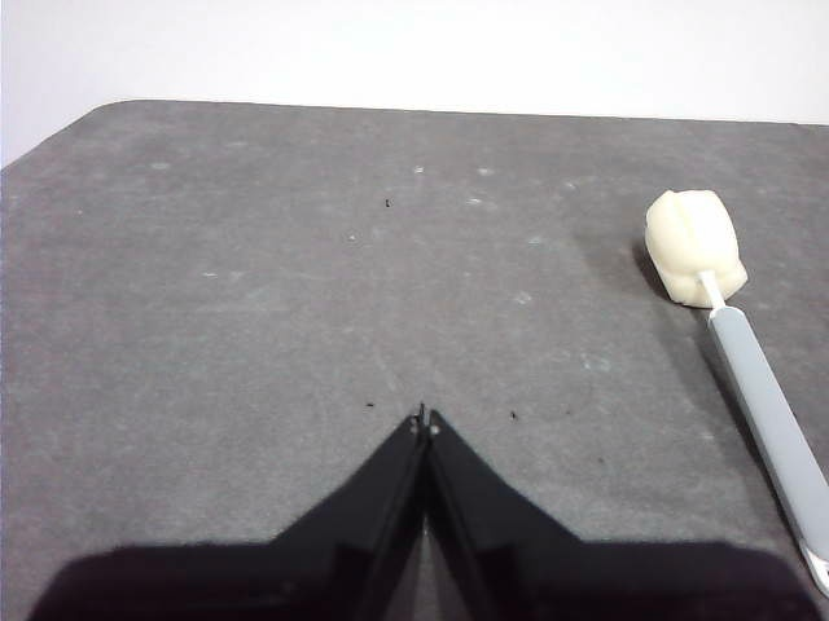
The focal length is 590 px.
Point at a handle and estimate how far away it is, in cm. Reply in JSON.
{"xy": [793, 466], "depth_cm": 25.7}
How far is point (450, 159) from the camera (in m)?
0.584
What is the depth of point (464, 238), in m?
0.449
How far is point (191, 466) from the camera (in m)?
0.256
